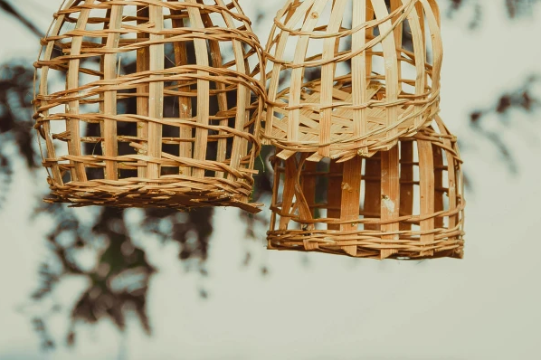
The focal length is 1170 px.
<question>The cage base @ [155, 194] length, in inches? Leave out the unit.</question>
<answer>4.7</answer>
<question>What is the distance between the camera and the cage base @ [155, 194], in inches? Leave out the unit.</question>
<answer>25.8</answer>
